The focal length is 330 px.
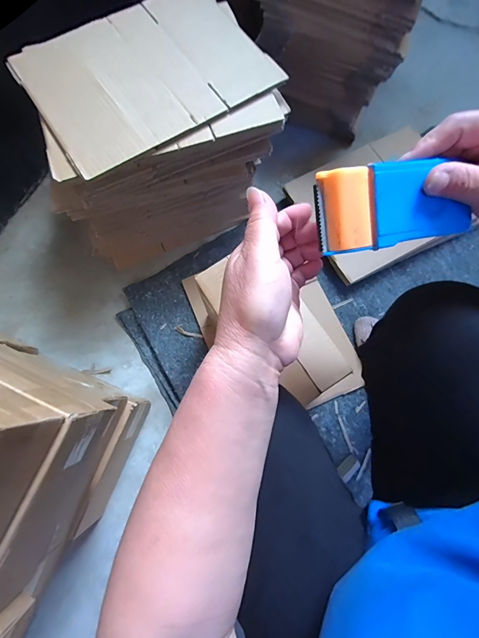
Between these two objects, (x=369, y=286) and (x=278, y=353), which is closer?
(x=278, y=353)

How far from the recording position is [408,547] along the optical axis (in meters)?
0.270

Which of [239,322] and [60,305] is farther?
[60,305]

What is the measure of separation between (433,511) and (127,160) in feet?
1.906

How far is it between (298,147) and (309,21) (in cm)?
26.1

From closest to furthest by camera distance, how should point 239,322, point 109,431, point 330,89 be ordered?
point 239,322
point 109,431
point 330,89

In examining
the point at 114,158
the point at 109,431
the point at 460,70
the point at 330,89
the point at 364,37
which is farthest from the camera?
the point at 460,70

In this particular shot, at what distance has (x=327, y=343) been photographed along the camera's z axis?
50.2cm

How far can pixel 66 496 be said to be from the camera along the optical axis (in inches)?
19.20

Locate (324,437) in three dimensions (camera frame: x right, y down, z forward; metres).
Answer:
(0.176, 0.243, 0.697)

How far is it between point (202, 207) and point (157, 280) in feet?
0.667

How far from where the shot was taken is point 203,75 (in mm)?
548

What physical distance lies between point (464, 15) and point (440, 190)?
1.320 m

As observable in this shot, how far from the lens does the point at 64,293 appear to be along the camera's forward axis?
2.594 ft

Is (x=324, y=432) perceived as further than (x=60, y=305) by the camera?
No

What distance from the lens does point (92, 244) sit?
794 mm

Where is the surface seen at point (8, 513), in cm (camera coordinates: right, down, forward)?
(-22.2, 18.6, 32.9)

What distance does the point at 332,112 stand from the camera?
0.813 m

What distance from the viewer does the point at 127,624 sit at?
20.2 cm

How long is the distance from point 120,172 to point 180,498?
0.483 metres

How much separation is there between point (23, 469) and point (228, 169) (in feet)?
1.864

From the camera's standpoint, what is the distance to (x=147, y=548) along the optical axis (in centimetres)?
21.2

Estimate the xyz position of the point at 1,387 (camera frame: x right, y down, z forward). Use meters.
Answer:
(-0.241, 0.069, 0.341)
